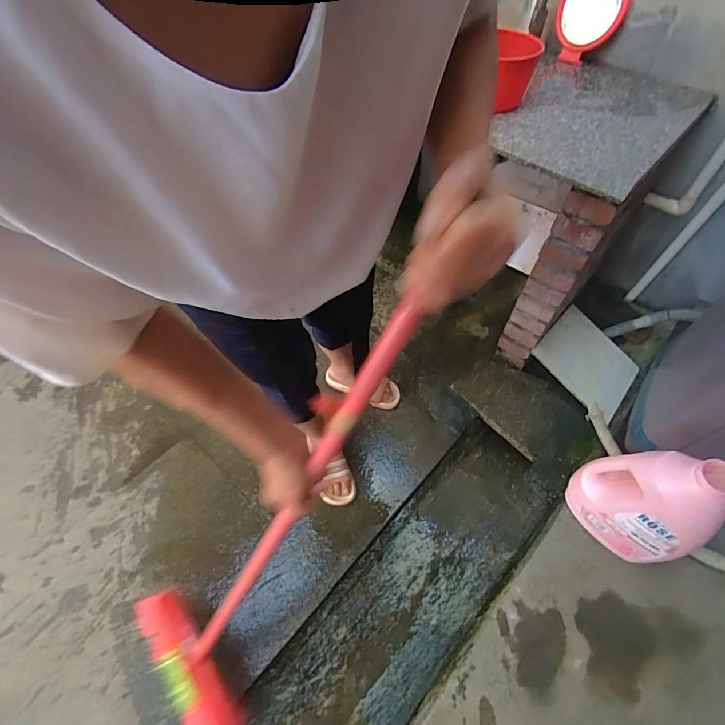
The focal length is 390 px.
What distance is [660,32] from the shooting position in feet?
3.123

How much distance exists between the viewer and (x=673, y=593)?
2.522 feet

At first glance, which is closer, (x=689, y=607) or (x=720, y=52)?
(x=689, y=607)

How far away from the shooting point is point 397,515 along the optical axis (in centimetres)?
102.4

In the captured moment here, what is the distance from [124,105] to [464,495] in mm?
1101

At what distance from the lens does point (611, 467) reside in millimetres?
757

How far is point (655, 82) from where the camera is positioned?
0.977m

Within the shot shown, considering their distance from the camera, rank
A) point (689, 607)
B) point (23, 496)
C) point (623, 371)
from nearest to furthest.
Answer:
point (689, 607) → point (23, 496) → point (623, 371)

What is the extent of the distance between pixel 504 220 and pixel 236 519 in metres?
1.018

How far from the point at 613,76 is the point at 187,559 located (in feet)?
5.297

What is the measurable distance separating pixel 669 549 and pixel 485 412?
52.7 centimetres

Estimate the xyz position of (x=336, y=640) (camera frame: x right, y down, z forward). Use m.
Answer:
(-0.059, 0.657, 0.884)

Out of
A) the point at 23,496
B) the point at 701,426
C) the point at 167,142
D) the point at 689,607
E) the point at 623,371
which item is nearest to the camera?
the point at 167,142

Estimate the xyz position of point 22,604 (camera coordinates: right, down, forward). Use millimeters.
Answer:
(-807, 578, 913)

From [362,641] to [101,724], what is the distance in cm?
56.3

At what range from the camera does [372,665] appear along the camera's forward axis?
85.9cm

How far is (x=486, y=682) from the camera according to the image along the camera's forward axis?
71.7 centimetres

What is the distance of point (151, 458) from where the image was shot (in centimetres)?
110.8

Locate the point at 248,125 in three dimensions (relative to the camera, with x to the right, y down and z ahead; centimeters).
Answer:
(-5.2, -10.8, 18.4)

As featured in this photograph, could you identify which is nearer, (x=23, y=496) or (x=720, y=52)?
(x=720, y=52)

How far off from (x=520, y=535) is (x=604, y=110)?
1.055m

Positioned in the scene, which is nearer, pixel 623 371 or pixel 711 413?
pixel 711 413

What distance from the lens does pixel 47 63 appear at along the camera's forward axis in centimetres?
14.7
